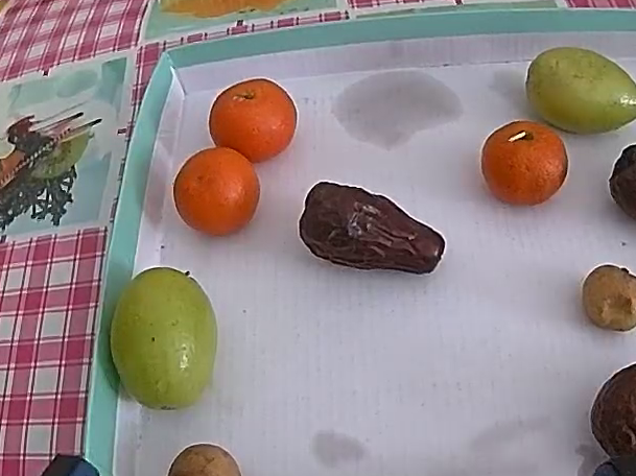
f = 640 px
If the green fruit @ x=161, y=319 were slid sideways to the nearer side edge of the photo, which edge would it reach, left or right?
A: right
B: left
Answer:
B: left
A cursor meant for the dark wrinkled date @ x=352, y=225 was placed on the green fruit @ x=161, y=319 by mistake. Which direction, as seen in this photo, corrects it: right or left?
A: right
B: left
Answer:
A: right
